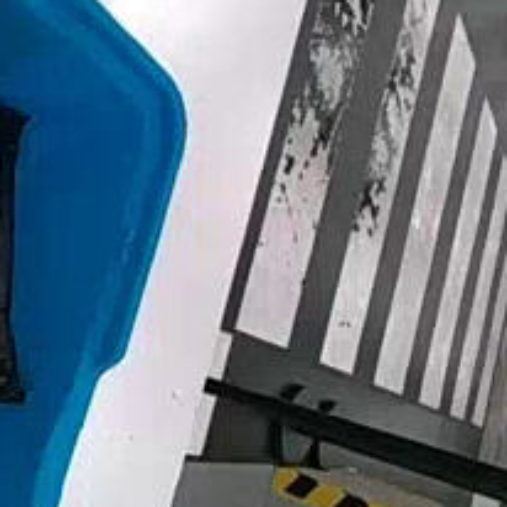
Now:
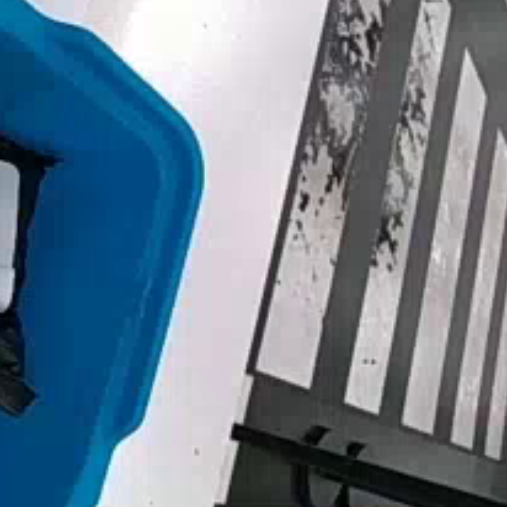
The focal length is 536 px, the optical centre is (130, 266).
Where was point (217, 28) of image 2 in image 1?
out of view
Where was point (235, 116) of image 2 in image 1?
[218, 74]
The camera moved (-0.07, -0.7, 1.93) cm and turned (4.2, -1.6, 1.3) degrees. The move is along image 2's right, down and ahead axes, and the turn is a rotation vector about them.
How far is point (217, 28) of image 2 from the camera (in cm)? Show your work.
Match in image 1: out of view, so can't triangulate
Depth by eye ≈ 31.4 cm
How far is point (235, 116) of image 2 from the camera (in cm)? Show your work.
Match in image 1: (218, 74)
Lens distortion: small
Without the rotation = (218, 74) rotated by (-4.2, 1.6, -1.3) degrees = (227, 114)
Shift in x = 227 - 235 = -8 px, too small to triangulate
Depth by eye ≈ 32.7 cm
